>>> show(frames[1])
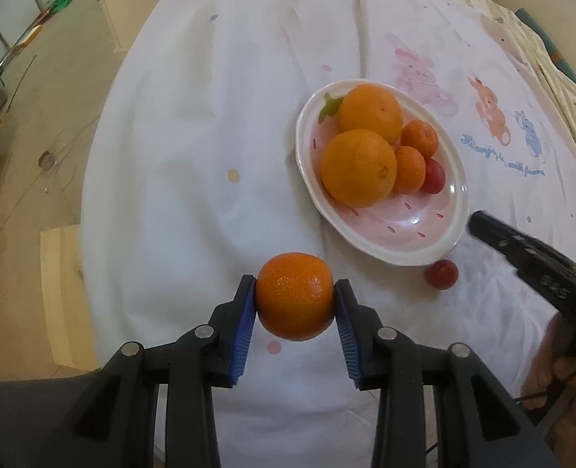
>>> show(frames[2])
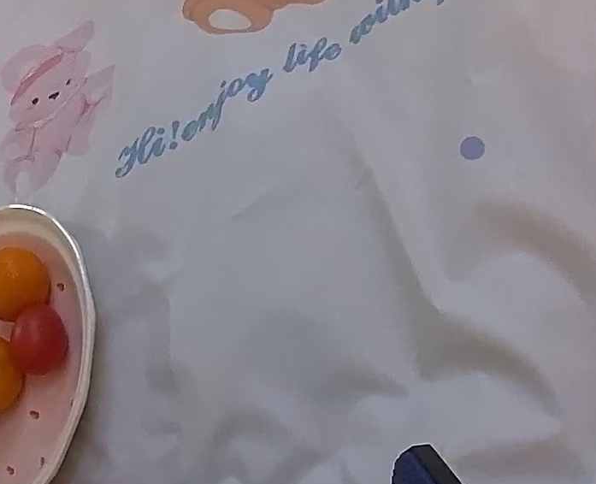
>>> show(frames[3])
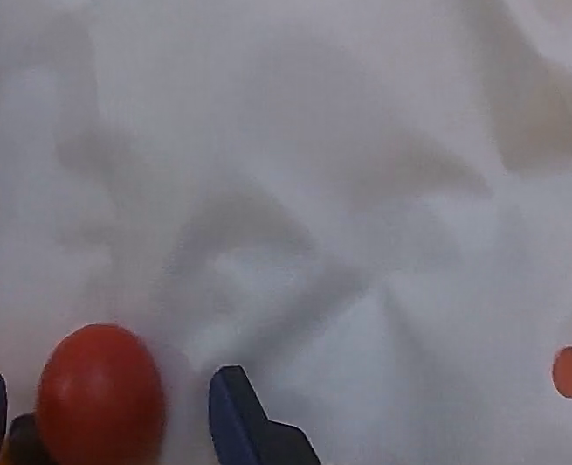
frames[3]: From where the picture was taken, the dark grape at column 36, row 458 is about 12 cm away.
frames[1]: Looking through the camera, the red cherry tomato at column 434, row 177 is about 22 cm away.
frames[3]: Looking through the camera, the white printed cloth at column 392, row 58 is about 12 cm away.
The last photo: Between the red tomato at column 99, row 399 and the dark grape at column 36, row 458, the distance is 3 cm.
